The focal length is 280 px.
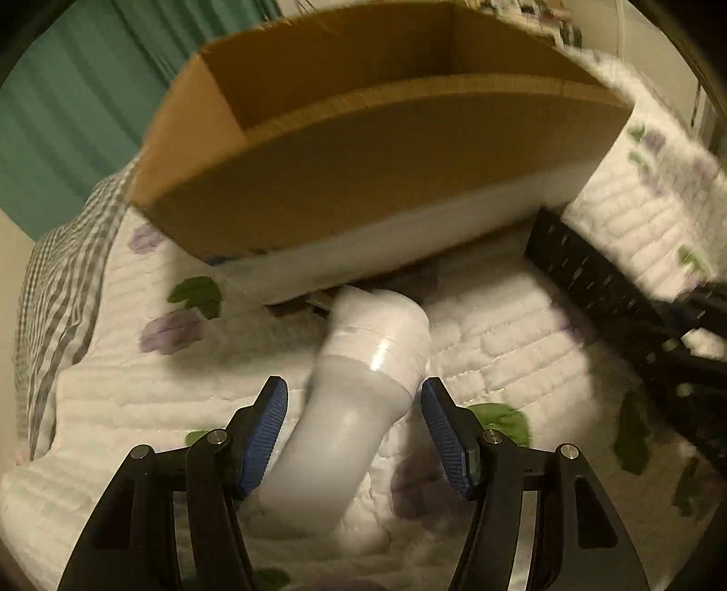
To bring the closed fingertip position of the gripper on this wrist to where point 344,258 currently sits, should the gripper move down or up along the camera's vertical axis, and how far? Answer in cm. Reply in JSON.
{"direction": "up", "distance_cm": 5.4}

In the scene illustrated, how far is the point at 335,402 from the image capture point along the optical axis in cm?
9.6

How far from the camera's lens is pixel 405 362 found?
0.337 ft

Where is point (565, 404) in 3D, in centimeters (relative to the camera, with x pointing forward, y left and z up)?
(10.3, -10.6, -4.6)

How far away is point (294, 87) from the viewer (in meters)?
0.173

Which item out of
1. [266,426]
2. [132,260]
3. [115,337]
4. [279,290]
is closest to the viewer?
[266,426]

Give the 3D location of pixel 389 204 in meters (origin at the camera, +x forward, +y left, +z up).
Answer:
(0.081, -0.012, 0.033)

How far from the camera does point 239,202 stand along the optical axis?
63 millimetres

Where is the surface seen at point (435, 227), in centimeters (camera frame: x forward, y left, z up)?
(10.1, -3.2, 3.2)

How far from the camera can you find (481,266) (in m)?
0.146

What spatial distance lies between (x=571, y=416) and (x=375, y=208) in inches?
5.21

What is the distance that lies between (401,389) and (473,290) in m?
0.075

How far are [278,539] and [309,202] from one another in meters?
0.125

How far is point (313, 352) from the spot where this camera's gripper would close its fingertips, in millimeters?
24

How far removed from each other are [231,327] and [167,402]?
5.5cm

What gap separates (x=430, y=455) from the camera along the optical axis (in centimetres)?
10.6

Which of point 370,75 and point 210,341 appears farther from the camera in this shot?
point 370,75

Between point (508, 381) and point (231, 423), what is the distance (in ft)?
0.392

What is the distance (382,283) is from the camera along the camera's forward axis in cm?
14.7

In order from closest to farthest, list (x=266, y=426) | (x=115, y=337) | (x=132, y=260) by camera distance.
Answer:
(x=266, y=426) → (x=115, y=337) → (x=132, y=260)

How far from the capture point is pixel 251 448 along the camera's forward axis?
7.4cm

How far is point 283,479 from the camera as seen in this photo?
8.4 cm

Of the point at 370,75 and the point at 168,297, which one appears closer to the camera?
the point at 168,297

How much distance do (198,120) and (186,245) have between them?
98 mm

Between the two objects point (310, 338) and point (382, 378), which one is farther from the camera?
point (310, 338)

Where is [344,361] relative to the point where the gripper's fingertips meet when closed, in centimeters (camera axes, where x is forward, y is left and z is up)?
(-3.1, 0.2, 1.7)

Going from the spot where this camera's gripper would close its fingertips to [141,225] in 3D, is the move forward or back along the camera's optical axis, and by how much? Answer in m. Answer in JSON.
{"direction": "forward", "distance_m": 0.059}
